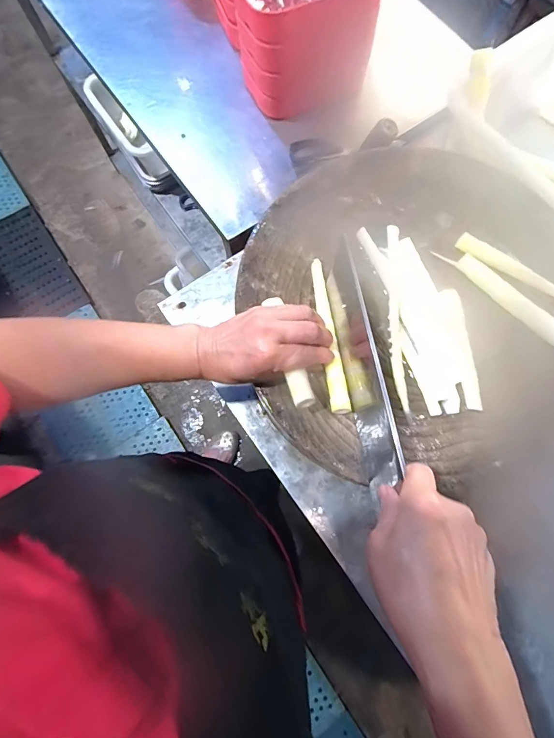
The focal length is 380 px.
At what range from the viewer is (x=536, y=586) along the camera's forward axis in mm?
452

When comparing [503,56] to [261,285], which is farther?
[503,56]

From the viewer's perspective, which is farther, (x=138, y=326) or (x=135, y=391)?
(x=135, y=391)

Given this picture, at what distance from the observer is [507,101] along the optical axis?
57.1cm

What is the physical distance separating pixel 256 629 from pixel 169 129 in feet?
2.149

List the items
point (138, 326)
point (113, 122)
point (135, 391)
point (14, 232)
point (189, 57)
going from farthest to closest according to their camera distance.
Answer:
point (14, 232) > point (135, 391) > point (113, 122) > point (189, 57) > point (138, 326)

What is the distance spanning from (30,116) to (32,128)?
0.056 m

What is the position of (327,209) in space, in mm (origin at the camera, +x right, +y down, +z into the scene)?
(61, -191, 443)

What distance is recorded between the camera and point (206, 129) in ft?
1.944

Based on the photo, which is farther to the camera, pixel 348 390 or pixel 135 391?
pixel 135 391

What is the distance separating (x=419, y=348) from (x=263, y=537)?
0.262m

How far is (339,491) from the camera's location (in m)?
0.481

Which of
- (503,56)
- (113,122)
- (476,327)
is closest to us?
(476,327)

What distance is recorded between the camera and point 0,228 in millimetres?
1459

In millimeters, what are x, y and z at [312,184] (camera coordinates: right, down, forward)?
(44, -223, 448)

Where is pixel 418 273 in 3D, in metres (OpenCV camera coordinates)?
(0.155, -0.105, 0.404)

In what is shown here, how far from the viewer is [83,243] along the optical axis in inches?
57.09

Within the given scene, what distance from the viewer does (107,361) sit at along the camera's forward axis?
33.8cm

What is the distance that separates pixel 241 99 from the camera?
0.602 meters

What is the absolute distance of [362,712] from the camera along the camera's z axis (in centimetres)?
108.8

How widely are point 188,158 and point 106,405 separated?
94.3 cm

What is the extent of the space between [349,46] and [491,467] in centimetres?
59.3

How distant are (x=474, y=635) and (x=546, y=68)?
2.445 ft
